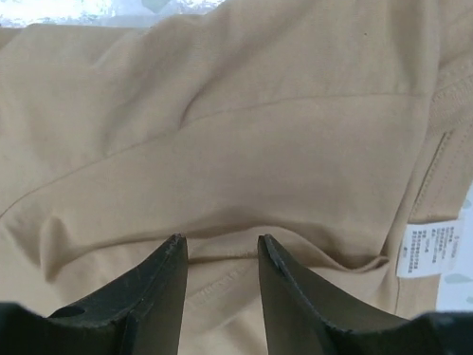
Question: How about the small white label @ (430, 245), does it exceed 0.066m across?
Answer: Nope

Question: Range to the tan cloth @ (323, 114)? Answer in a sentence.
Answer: The tan cloth @ (323, 114) appears at a camera distance of 16.9cm.

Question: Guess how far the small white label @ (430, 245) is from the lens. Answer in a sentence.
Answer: The distance between the lens and the small white label @ (430, 245) is 19.3cm.

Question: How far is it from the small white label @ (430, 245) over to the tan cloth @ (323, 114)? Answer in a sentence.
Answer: distance from the small white label @ (430, 245) to the tan cloth @ (323, 114) is roughly 9.2cm

